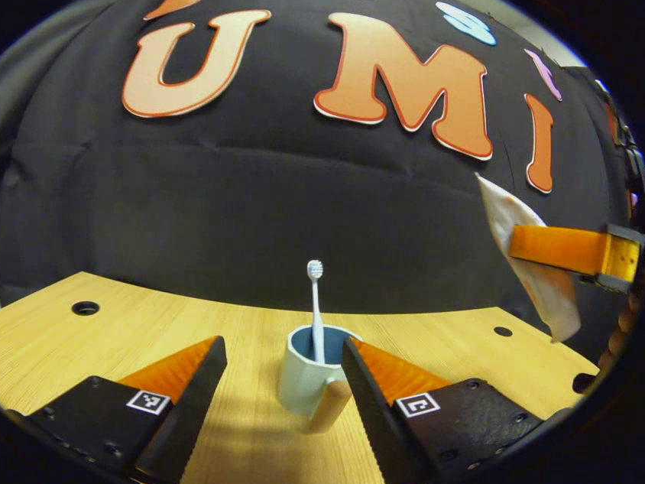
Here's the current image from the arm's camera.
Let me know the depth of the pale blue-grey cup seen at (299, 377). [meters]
0.204 meters.
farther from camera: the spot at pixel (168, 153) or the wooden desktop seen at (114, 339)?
The spot at pixel (168, 153).
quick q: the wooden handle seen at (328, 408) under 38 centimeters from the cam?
Yes.
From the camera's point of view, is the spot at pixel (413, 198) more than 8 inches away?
Yes.
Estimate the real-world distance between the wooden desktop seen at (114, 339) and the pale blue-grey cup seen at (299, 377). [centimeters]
28.9 centimeters.
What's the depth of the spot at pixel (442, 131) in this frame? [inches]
14.7 inches.
